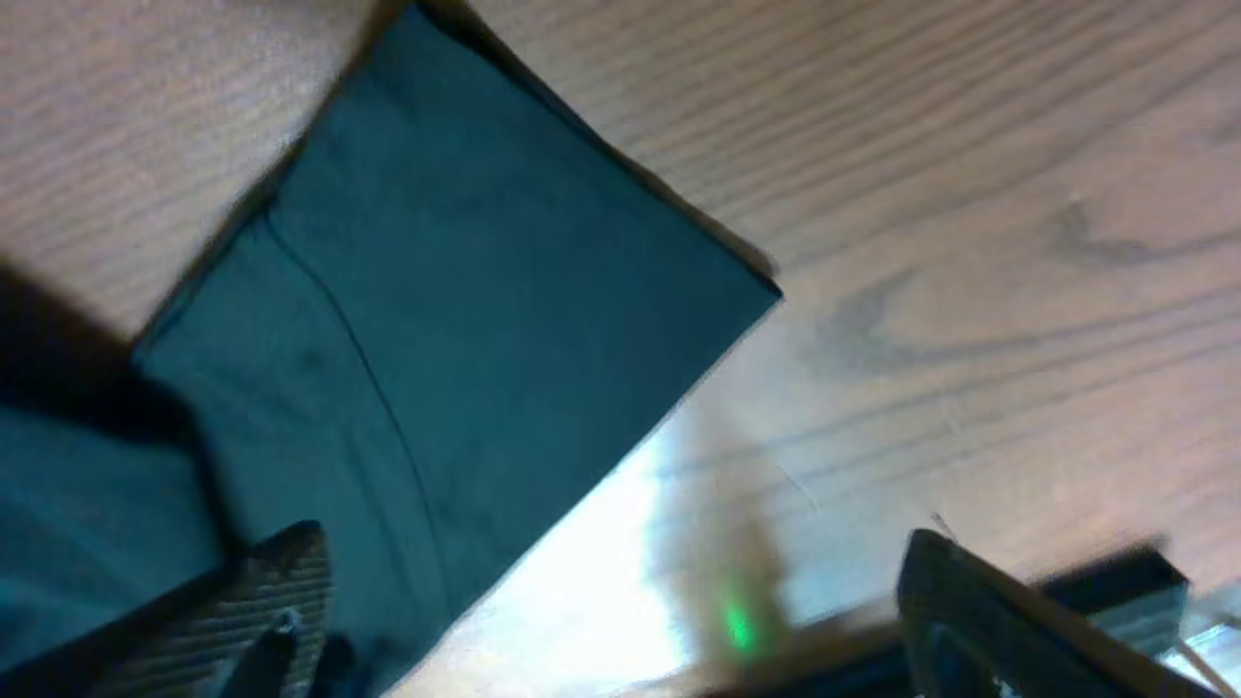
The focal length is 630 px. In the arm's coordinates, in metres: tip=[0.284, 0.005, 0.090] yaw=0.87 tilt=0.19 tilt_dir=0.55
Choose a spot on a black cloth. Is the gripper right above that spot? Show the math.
Black cloth: at (458, 313)
Spot straight below the gripper: (553, 302)
Gap right in the picture ≈ -0.027 m
Gap up in the picture ≈ -0.002 m
Picture right, in the arm's axes = (cos(yaw), sin(yaw)) = (cos(0.87), sin(0.87)) = (0.645, 0.764)
Picture up, in the arm's axes = (-sin(yaw), cos(yaw)) = (-0.764, 0.645)
Move = gap right × picture right + gap up × picture up = -0.027 × (0.645, 0.764) + (-0.002) × (-0.764, 0.645) = (-0.016, -0.022) m
New position = tip + move = (0.284, 0.005) + (-0.016, -0.022) = (0.268, -0.017) m
Length of the move = √((-0.016)² + (-0.022)²) = 0.027 m
Lined up (within 0.02 m)? 0.027 ≥ 0.02, so no
